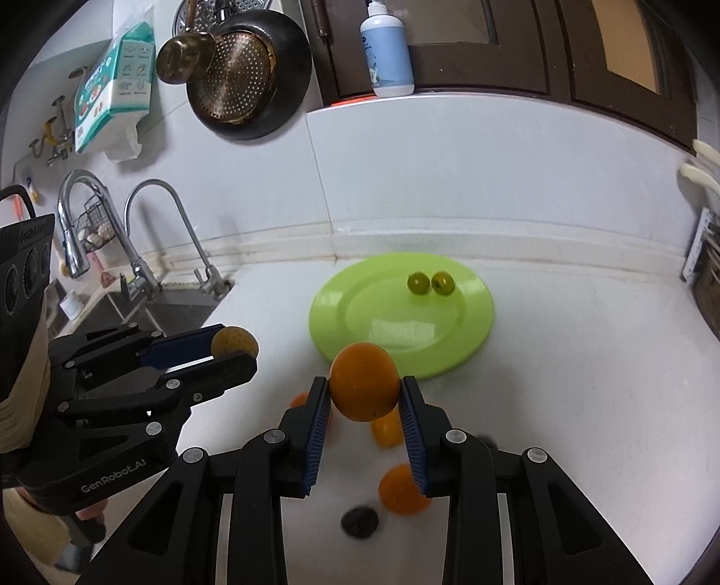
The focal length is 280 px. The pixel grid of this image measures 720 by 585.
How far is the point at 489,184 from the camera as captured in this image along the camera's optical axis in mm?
331

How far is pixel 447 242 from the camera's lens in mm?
395

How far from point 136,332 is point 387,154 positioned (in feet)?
1.167

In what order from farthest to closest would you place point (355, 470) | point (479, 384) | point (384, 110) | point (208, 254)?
1. point (208, 254)
2. point (384, 110)
3. point (479, 384)
4. point (355, 470)

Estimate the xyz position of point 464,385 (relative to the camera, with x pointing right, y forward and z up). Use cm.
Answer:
(9.5, 24.5, -7.3)

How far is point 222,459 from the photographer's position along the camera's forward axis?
0.065 m

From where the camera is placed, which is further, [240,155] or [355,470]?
[240,155]

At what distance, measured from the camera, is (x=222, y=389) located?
0.115m

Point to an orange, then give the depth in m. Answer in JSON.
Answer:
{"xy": [364, 386], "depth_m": 0.104}

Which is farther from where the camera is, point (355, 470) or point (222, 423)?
point (222, 423)

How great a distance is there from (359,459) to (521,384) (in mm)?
167

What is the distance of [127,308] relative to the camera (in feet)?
1.718

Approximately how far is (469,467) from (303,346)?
0.278 meters

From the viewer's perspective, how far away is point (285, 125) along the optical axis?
1.089 feet

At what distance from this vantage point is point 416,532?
0.502 ft

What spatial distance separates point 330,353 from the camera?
28.3 cm

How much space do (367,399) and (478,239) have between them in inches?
13.79

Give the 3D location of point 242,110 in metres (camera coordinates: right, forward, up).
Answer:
(-0.169, 0.286, 0.276)
